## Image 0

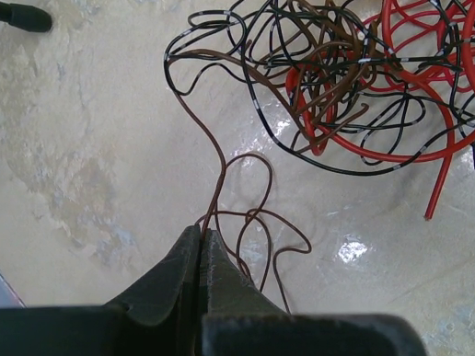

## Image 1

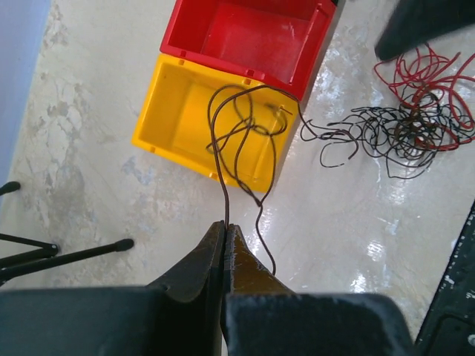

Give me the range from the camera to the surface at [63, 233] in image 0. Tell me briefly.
About 0.307 meters from the camera.

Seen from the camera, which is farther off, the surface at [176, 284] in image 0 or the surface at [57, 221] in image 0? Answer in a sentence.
The surface at [57, 221] in image 0 is the farther one.

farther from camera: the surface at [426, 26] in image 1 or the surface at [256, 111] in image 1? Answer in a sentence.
That would be the surface at [256, 111] in image 1.

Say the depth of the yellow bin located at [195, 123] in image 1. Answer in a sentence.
The yellow bin located at [195, 123] in image 1 sits about 0.422 meters away.

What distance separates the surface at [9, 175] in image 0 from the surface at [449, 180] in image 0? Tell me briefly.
Just about 0.344 meters.

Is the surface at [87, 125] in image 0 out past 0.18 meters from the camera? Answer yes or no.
Yes

